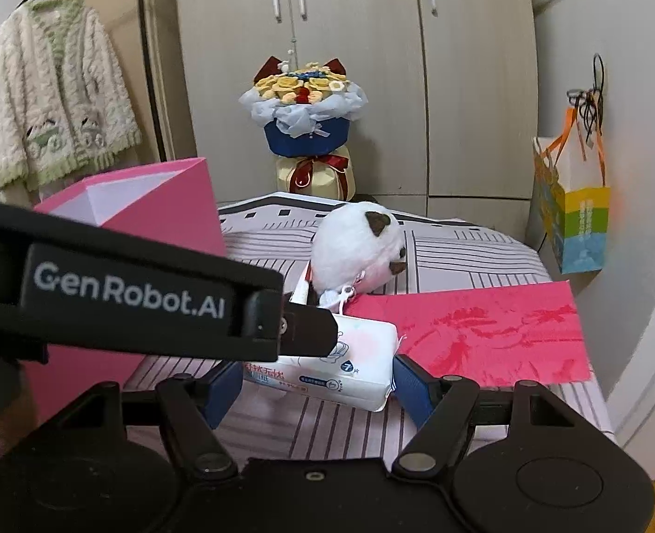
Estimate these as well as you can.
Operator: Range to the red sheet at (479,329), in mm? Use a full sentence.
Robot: In camera coordinates, the red sheet at (479,329) has a depth of 203 mm.
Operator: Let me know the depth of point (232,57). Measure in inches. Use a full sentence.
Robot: The distance between the lens and point (232,57) is 33.8 in.
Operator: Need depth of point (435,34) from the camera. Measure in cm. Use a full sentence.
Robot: The camera sees point (435,34) at a depth of 76.4 cm.
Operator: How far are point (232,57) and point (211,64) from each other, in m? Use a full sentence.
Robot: Point (232,57) and point (211,64) are 0.071 m apart.
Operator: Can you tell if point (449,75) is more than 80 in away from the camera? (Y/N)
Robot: N
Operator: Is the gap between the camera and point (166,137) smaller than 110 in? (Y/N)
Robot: Y
